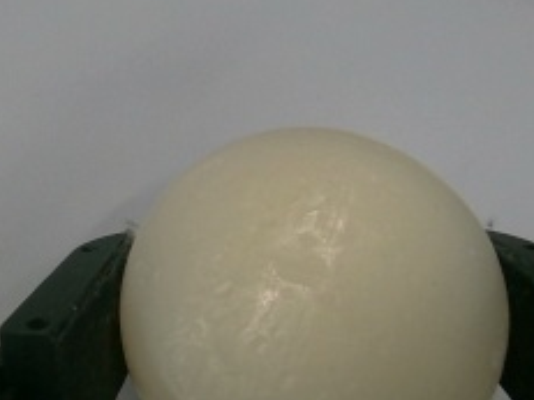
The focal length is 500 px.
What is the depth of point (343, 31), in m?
0.153
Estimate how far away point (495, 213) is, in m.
0.126
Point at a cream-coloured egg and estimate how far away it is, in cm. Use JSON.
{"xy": [315, 299], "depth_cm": 7.0}
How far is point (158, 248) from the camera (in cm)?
8.0
